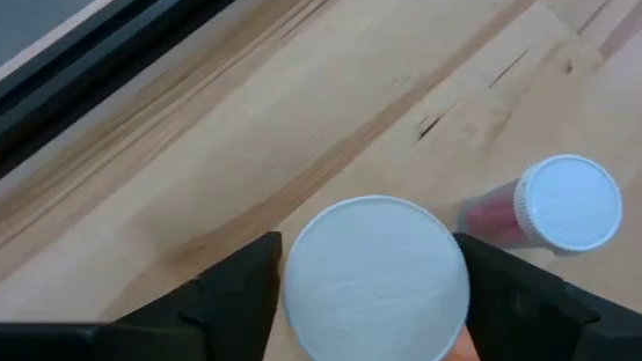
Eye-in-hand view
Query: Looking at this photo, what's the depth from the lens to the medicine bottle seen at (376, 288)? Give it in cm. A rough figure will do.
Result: The camera is 9 cm from the medicine bottle seen at (376, 288).
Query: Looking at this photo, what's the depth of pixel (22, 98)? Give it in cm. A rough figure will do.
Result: The camera is 16 cm from pixel (22, 98).
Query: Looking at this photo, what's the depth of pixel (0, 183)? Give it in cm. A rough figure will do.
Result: The camera is 17 cm from pixel (0, 183).
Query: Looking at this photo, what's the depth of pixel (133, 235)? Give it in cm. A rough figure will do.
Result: The camera is 16 cm from pixel (133, 235).
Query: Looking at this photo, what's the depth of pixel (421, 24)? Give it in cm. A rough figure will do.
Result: The camera is 18 cm from pixel (421, 24).
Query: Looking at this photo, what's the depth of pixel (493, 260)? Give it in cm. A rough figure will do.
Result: The camera is 8 cm from pixel (493, 260).
